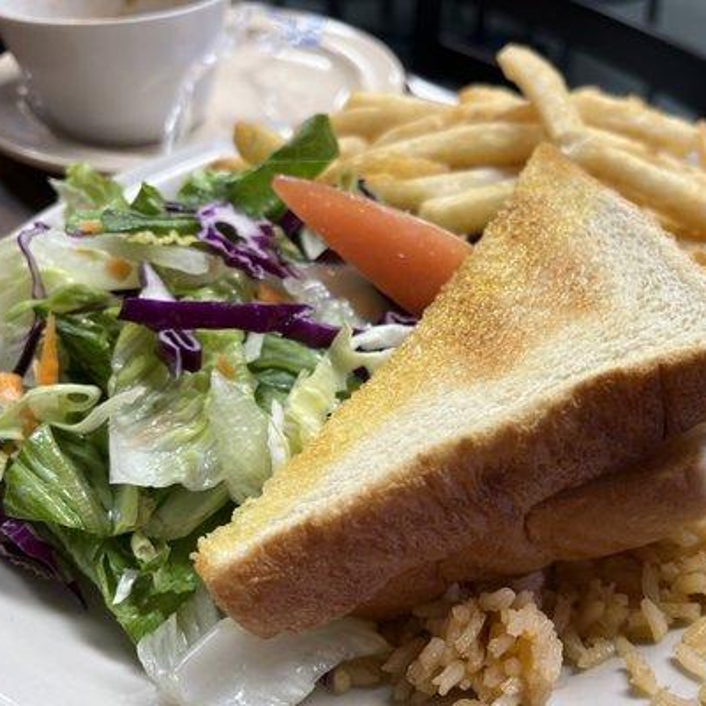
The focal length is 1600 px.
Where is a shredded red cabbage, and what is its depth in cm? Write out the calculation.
Pixel: (232, 318)
Edges: (120, 307), (337, 329)
Size in the image = √((337 − 120)² + (329 − 307)²) = 218 px
Real size ≈ 4.5 cm
Distance = focal length × real size / size in the image = 1600 × 4.5 / 218 = 33.0 cm
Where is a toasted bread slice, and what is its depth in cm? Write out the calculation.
Pixel: (493, 401)
Edges: (223, 608), (689, 258)
Size in the image = √((689 − 223)² + (608 − 258)²) = 583 px
Real size ≈ 10.4 cm
Distance = focal length × real size / size in the image = 1600 × 10.4 / 583 = 28.5 cm
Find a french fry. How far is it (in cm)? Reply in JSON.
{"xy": [668, 189], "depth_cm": 36.1}
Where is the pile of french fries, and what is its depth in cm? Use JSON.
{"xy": [592, 136], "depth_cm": 36.7}
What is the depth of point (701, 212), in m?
0.36
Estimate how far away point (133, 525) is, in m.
0.31
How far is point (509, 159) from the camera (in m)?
0.38
